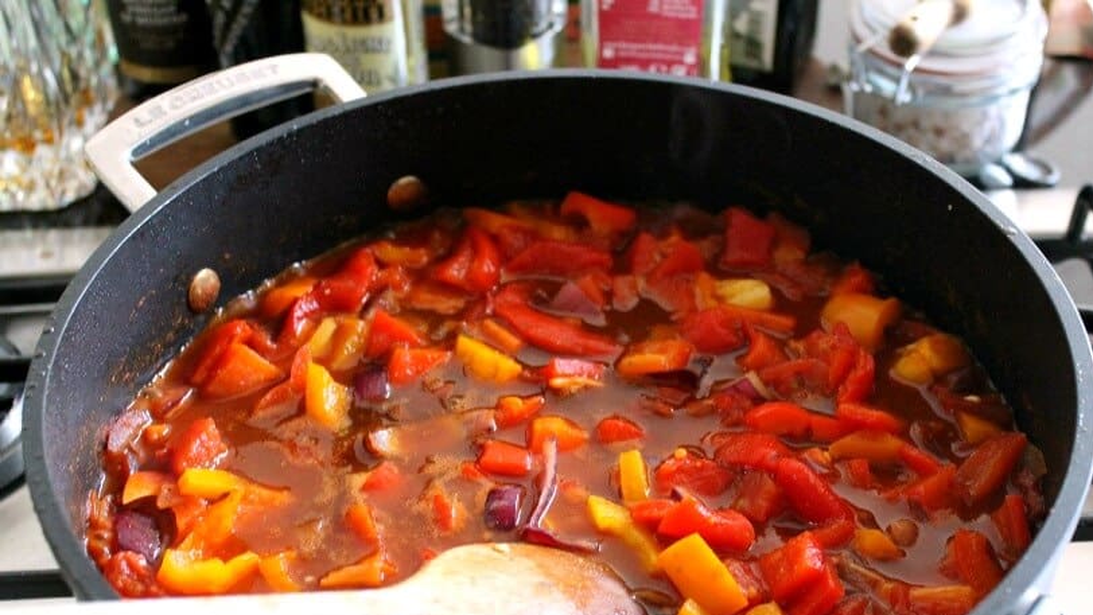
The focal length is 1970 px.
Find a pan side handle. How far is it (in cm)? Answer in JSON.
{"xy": [206, 113], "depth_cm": 62.6}
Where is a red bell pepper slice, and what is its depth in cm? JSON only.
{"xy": [548, 326], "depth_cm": 65.8}
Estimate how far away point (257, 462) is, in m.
0.609
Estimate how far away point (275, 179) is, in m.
0.644
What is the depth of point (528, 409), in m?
0.624
